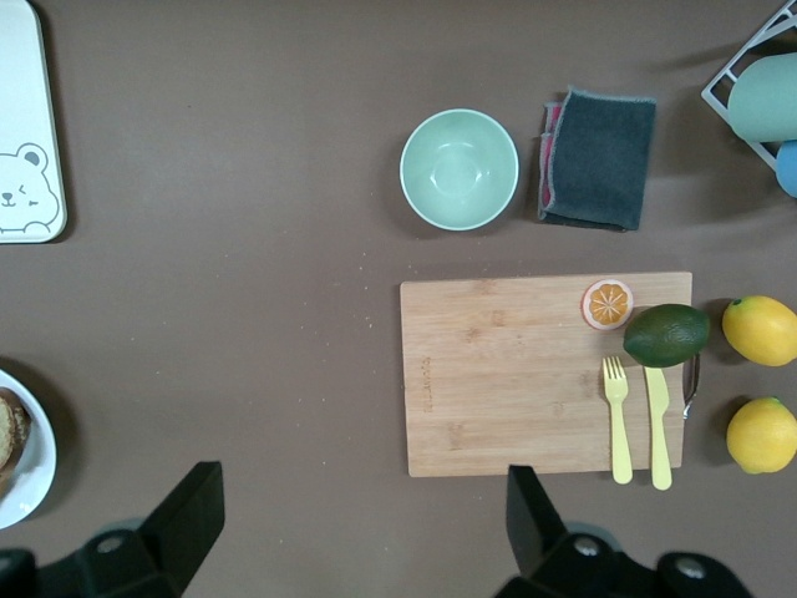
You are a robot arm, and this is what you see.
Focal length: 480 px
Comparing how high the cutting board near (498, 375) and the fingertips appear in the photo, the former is higher.
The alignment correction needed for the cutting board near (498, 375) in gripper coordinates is 128mm right and 73mm down.
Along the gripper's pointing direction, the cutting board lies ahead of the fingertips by 391mm.
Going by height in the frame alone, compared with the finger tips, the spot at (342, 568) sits lower.
